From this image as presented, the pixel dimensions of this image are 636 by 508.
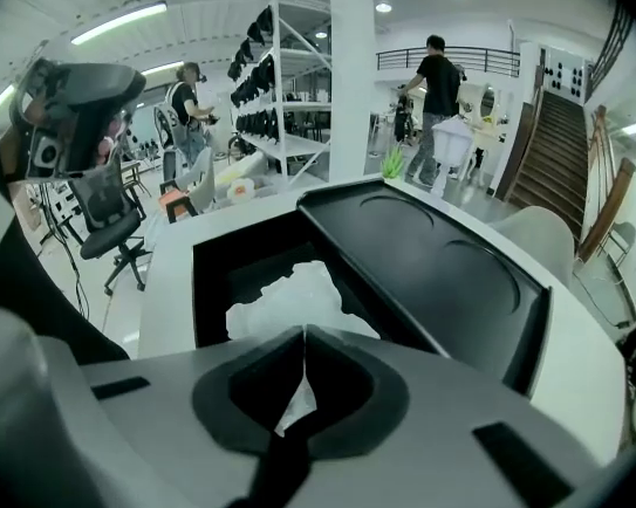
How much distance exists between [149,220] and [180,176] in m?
0.362

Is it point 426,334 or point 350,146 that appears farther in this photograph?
point 350,146

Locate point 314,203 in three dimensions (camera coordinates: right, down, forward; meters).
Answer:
(-0.004, -0.056, 0.190)

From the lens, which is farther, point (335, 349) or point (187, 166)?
point (187, 166)

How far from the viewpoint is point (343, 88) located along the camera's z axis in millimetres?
998

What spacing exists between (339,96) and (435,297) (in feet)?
5.151

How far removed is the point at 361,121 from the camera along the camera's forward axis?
115.6 centimetres

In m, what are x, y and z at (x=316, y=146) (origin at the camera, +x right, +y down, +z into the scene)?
(-0.001, -1.020, 1.513)

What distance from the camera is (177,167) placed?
1.239 meters

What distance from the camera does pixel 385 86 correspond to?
10.947ft

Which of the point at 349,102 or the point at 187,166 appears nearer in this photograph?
the point at 349,102

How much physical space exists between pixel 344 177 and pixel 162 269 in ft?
5.136

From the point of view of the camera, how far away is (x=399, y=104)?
9.639 ft

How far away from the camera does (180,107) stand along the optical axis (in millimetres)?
946

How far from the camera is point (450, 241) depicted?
0.481ft

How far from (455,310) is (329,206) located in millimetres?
145

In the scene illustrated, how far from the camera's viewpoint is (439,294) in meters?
0.106

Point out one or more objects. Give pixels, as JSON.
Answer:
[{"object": "box", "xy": [206, 285]}, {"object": "wad", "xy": [294, 302]}]
